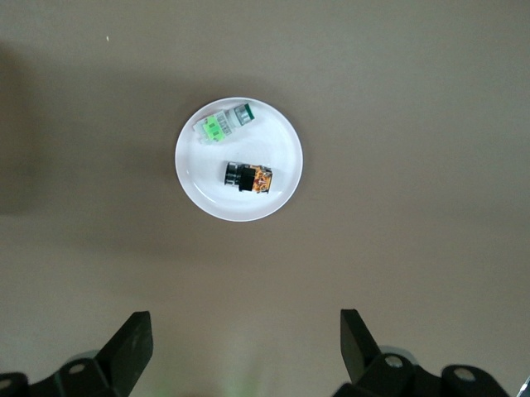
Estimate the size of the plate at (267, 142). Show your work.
Real size ≈ 18.6 cm
Opposite edges: (175, 159), (302, 159)
Size in pixels = 302 - 175 = 127 px
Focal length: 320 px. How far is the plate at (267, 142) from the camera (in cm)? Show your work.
Depth = focal length · real size / size in pixels = 320 · 18.6 / 127 = 46.9 cm
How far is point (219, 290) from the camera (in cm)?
56.2
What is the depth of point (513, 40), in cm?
43.0
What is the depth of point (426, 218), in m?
0.519
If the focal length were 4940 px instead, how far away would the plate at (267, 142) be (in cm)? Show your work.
Depth = focal length · real size / size in pixels = 4940 · 18.6 / 127 = 723.5 cm
